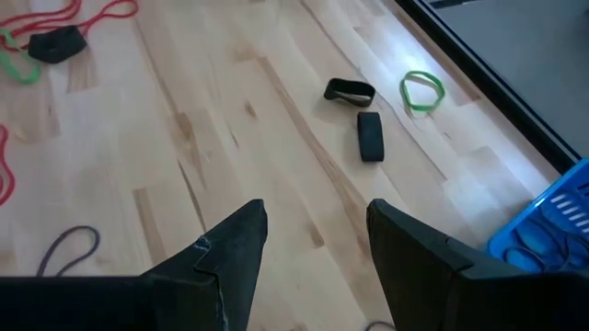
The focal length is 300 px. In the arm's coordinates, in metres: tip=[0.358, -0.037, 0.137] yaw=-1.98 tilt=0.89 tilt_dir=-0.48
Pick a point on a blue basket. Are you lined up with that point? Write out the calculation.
Blue basket: at (551, 225)
Where the gripper would land, going straight down: (291, 280)
Error right in the image ≈ 0.249 m
Error up in the image ≈ 0.052 m
Image right, in the arm's axes = (cos(yaw), sin(yaw)) = (cos(-1.98), sin(-1.98)) = (-0.398, -0.917)
Image up, in the arm's axes = (-sin(yaw), cos(yaw)) = (0.917, -0.398)
Move = error right * image right + error up * image up = 0.249 * (-0.398, -0.917) + 0.052 * (0.917, -0.398) = (-0.051, -0.249) m
New position = tip + move = (0.358, -0.037) + (-0.051, -0.249) = (0.307, -0.286) m
Distance to move = sqrt((-0.051)^2 + (-0.249)^2) = 0.254 m
Lined up (within 0.02 m)? 0.254 >= 0.02, so no
